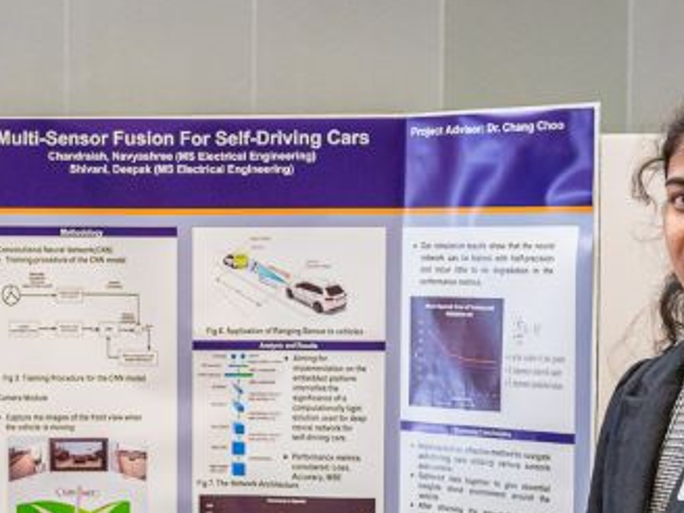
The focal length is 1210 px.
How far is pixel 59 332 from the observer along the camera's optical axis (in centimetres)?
233

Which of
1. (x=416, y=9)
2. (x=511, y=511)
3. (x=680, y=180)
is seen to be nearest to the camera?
(x=680, y=180)

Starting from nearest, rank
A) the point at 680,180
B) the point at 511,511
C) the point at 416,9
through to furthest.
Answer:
the point at 680,180, the point at 511,511, the point at 416,9

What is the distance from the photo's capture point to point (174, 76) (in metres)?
3.71

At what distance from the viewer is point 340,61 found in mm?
3774

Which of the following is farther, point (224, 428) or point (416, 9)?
point (416, 9)

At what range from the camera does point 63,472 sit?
7.56 ft

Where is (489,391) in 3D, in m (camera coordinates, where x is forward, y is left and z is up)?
(2.31, -0.27, -0.25)

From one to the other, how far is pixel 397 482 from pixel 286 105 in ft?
5.45

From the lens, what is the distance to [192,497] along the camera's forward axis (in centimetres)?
236

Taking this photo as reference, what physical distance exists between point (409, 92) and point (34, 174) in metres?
1.70

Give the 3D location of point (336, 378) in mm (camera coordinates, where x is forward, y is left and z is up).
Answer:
(2407, 11, -241)

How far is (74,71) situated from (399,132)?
158cm

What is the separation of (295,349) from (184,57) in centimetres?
159

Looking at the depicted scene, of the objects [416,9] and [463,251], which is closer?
[463,251]

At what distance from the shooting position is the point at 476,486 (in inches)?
90.6

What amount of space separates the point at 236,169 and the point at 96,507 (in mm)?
722

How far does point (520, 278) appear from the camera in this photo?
2303 millimetres

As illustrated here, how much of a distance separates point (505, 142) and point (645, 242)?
37 cm

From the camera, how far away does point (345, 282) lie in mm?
2418

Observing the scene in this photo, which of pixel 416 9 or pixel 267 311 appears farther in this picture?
pixel 416 9

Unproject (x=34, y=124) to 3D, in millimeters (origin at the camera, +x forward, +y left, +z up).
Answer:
(2345, 601, 263)

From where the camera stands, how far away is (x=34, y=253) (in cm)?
233
